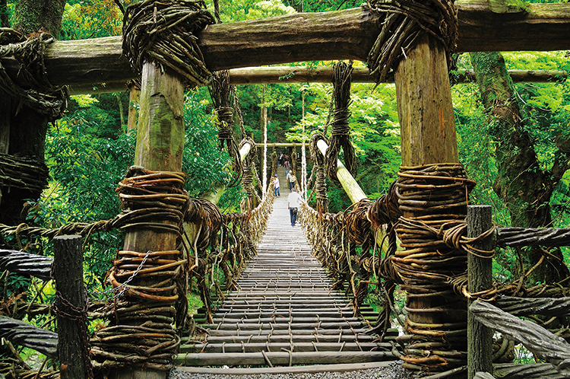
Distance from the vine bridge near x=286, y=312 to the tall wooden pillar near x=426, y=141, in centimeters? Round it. Roughly 282 cm
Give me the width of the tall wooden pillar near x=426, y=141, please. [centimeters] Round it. Roughly 45 cm
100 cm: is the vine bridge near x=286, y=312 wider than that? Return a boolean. True
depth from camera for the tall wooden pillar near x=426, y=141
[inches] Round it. Roughly 119 in
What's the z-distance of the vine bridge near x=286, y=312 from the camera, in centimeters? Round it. Roughly 472 cm
